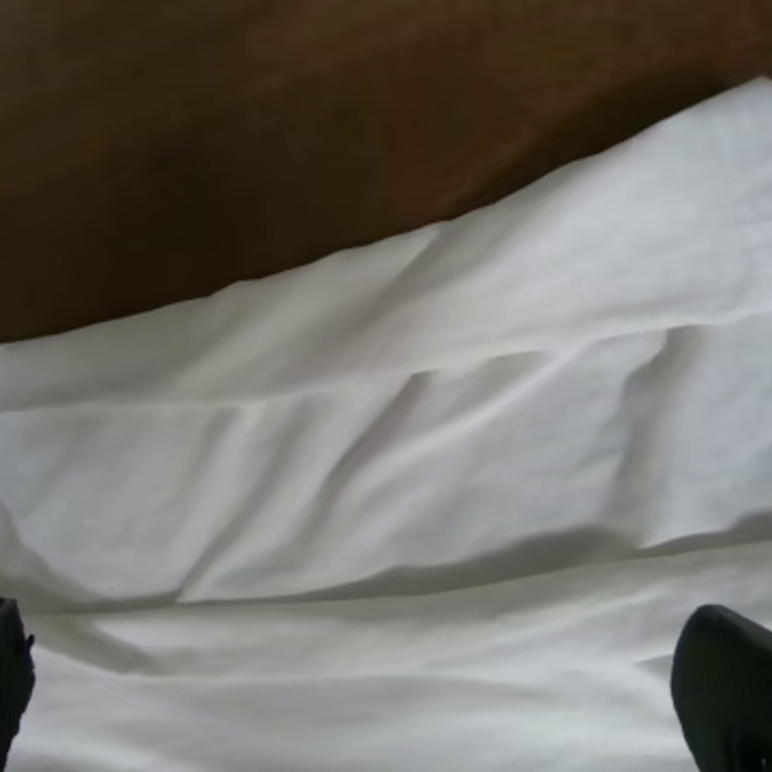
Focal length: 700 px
How far should I advance the hand so its fingertips are level with the white cloth at (361, 496)? -> 17.6 cm
Where is the white cloth at (361, 496) left-right relative to the gripper fingers, and how far? -> Right 0.3 cm
